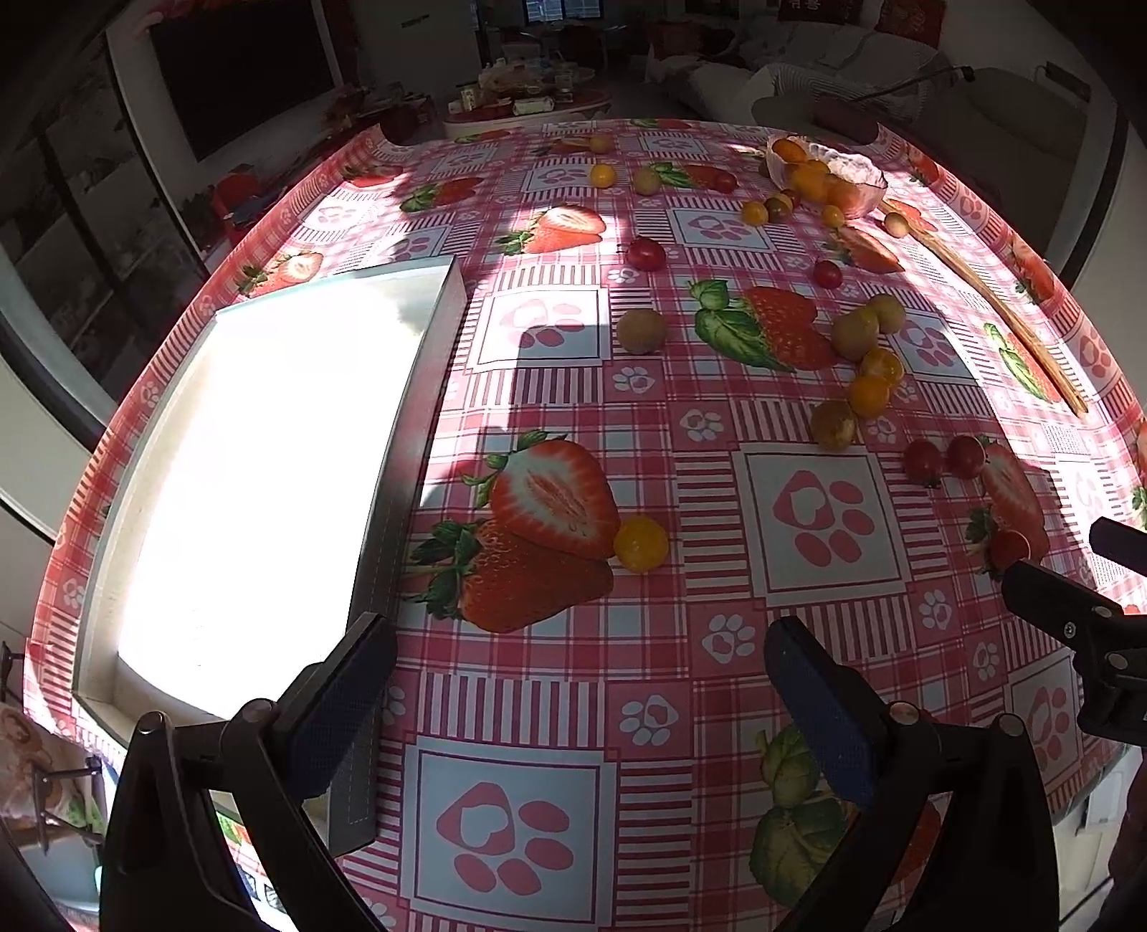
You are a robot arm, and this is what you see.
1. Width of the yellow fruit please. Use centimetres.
2.0 cm
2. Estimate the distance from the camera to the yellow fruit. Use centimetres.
15.0 cm
